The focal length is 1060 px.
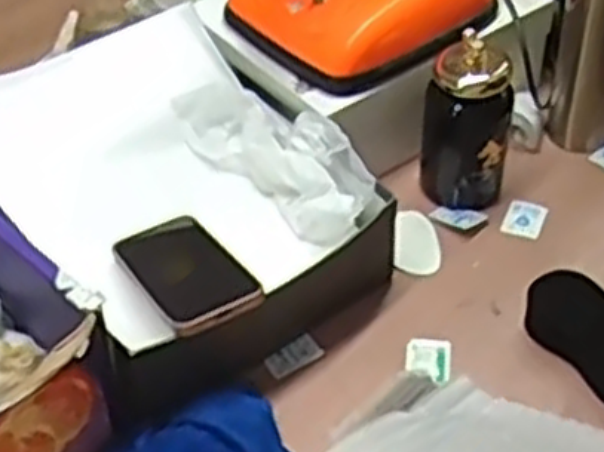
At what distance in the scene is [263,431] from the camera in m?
0.789

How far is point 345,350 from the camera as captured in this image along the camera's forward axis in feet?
2.872

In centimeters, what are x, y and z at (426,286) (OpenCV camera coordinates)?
(10.9, 5.3, 92.1)

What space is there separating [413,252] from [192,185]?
20.3 cm

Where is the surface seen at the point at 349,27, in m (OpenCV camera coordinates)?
(0.042, -0.174, 0.917)

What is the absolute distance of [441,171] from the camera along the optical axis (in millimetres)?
957

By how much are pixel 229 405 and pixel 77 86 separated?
1.104 feet

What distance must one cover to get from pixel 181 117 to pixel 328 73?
13.6 cm

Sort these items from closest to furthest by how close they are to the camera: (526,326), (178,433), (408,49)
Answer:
(178,433)
(526,326)
(408,49)

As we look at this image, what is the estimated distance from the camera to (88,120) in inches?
36.92

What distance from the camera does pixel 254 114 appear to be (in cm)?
91.5

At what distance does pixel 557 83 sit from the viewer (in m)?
1.019

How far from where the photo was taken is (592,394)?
2.727 feet

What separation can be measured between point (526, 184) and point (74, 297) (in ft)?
1.504

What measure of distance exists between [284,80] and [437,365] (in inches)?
11.25

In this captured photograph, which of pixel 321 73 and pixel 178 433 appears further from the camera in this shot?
pixel 321 73

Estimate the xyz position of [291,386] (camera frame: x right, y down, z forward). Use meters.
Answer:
(-0.008, 0.125, 0.836)

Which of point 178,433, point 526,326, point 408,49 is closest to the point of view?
point 178,433

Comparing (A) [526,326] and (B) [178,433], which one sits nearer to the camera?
(B) [178,433]

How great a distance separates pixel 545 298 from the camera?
2.817 feet

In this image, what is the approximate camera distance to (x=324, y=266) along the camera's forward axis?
34.71 inches

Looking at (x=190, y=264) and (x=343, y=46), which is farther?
(x=343, y=46)
